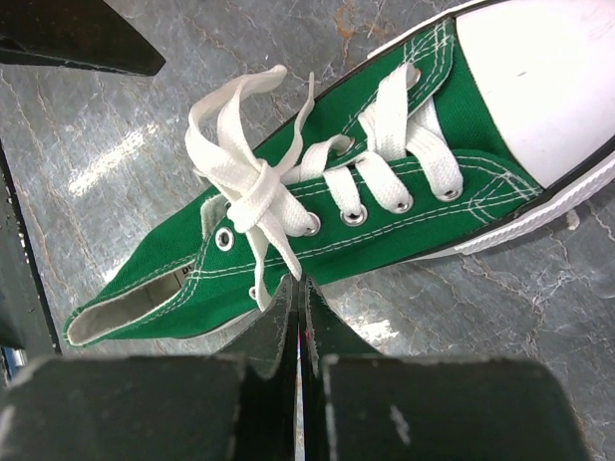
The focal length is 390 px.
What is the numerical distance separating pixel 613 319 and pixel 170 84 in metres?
0.260

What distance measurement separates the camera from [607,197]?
152mm

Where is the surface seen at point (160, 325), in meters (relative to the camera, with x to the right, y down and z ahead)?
(-0.070, 0.045, 0.184)

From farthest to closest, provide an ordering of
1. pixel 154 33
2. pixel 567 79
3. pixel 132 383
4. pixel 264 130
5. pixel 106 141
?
pixel 106 141, pixel 154 33, pixel 264 130, pixel 567 79, pixel 132 383

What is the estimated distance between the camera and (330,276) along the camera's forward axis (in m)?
0.167

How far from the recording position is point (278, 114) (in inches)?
8.35

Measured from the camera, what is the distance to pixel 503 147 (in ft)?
0.419

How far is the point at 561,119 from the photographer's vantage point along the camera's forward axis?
122mm

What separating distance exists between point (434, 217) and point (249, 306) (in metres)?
0.095

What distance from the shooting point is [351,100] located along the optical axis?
163mm

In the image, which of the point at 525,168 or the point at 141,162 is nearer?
the point at 525,168

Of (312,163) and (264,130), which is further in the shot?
(264,130)

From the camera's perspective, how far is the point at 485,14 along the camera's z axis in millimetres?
136

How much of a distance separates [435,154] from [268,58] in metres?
0.127

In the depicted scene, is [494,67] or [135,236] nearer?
[494,67]

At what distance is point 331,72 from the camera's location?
19.8cm

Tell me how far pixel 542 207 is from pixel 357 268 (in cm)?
7.1

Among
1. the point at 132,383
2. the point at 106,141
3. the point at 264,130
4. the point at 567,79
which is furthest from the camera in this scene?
the point at 106,141

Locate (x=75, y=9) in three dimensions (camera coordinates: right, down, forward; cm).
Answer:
(-9.6, -9.1, 15.9)

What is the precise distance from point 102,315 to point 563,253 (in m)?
0.204

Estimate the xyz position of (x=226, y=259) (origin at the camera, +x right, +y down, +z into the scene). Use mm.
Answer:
(-32, 11, 154)

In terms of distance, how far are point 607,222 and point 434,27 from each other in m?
0.102

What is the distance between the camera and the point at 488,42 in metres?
0.132
